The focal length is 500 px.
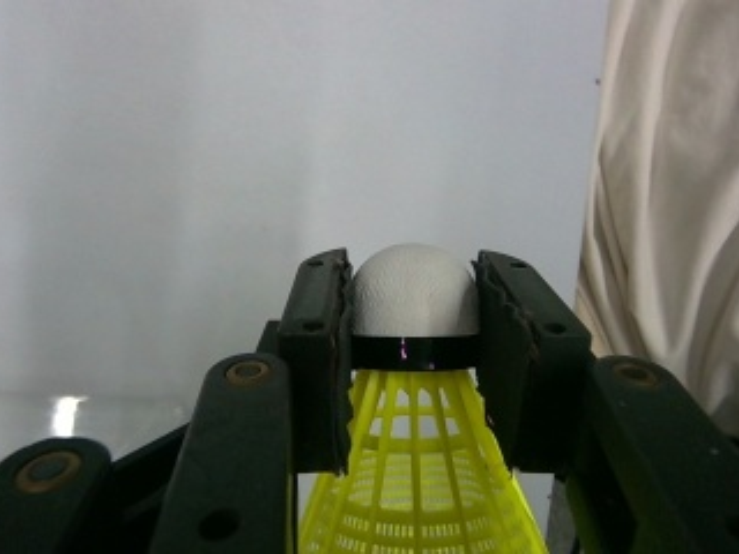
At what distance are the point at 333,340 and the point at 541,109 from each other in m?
0.200

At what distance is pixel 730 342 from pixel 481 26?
20.0 centimetres

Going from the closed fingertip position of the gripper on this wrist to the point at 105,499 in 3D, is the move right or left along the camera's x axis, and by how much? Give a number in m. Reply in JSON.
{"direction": "left", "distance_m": 0.039}

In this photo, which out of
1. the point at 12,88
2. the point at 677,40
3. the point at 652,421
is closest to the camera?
the point at 652,421

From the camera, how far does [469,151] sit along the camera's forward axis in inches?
9.10

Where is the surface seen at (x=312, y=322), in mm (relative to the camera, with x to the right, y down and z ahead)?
(-9, 7, 79)

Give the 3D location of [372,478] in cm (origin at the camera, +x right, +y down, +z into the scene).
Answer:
(0.1, 3.9, 9.7)

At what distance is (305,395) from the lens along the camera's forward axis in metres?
0.076

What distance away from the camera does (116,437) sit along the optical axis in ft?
0.701

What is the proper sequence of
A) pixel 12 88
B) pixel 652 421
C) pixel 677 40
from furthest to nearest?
1. pixel 677 40
2. pixel 12 88
3. pixel 652 421

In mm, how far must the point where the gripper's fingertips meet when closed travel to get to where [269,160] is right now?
130

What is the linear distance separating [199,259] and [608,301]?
22.4 centimetres

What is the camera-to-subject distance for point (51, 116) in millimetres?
203

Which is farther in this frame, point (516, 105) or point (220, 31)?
point (516, 105)

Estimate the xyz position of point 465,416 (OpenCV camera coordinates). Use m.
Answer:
(0.017, 0.025, 0.091)

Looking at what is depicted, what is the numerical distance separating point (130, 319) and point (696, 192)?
0.907ft

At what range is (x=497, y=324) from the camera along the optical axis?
8.6 cm

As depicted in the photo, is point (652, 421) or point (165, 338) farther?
point (165, 338)

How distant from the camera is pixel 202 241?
21.5cm

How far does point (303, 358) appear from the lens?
0.075 m

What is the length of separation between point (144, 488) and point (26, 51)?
0.209 meters

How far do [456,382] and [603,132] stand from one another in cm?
23.1

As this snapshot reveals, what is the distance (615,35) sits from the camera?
0.261m

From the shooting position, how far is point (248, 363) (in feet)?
0.241

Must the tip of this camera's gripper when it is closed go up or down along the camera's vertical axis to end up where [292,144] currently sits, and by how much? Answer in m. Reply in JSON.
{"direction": "up", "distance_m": 0.065}

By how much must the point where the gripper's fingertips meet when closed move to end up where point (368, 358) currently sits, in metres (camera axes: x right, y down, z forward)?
(-0.009, 0.008, -0.021)

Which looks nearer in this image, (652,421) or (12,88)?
(652,421)
